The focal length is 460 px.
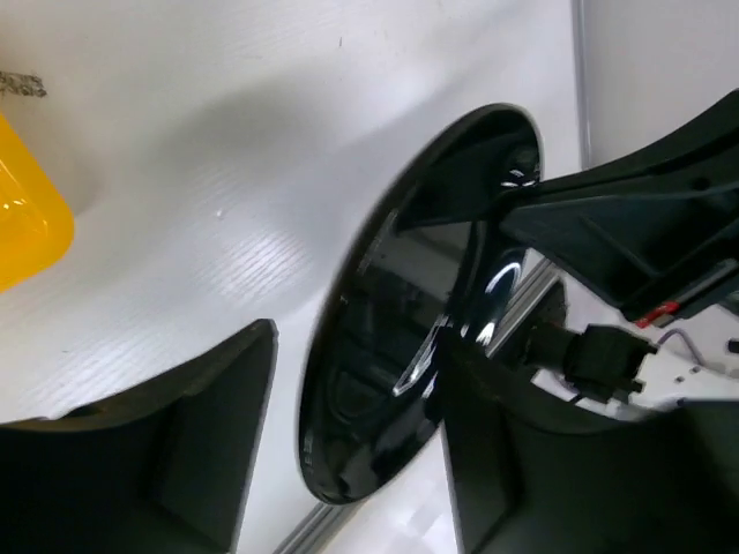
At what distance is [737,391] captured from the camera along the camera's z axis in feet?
1.512

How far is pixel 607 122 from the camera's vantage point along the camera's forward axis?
2.114 feet

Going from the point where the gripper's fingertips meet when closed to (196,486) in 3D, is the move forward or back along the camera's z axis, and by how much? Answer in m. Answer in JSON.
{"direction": "back", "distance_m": 0.063}

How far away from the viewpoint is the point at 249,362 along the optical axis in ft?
0.400

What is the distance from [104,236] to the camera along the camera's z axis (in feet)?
0.819

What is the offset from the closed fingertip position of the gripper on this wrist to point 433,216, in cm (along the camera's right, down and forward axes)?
(2.8, -3.9, 0.5)

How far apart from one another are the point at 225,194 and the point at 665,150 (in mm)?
245

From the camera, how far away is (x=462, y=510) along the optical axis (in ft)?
0.315

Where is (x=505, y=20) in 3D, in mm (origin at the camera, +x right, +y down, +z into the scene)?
(135, -260, 447)

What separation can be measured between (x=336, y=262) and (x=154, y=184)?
151mm

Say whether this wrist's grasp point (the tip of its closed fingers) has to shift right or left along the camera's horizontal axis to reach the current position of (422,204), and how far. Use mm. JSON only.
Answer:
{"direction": "right", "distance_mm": 23}

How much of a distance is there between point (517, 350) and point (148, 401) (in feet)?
1.886

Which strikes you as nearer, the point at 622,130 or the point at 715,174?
the point at 715,174

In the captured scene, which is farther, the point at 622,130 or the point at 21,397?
the point at 622,130

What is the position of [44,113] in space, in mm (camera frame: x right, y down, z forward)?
(-159, -82, 220)

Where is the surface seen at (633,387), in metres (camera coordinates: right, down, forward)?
(0.289, 0.116, 0.492)

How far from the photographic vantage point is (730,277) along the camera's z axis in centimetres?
19.9

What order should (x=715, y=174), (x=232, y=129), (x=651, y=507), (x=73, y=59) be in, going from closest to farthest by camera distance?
(x=651, y=507) < (x=715, y=174) < (x=73, y=59) < (x=232, y=129)

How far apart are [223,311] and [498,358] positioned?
1.251 feet

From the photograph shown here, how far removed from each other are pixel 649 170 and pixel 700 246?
41 millimetres

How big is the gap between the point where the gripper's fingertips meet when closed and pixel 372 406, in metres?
0.031

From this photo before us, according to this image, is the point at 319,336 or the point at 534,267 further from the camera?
the point at 534,267

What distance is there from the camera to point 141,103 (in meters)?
0.248

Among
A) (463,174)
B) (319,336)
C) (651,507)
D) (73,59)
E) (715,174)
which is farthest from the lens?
(73,59)

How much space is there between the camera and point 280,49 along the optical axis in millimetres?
295

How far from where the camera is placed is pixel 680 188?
189 mm

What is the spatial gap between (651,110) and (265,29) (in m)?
0.557
